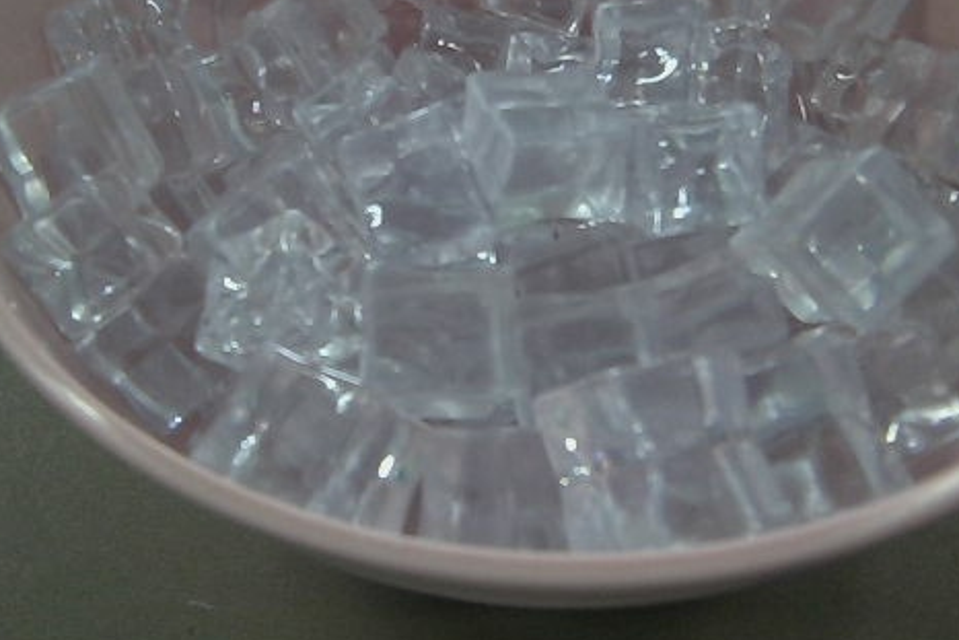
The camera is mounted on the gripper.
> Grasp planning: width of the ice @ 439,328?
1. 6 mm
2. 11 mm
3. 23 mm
3
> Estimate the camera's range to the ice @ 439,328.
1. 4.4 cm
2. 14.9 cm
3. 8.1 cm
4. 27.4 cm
2
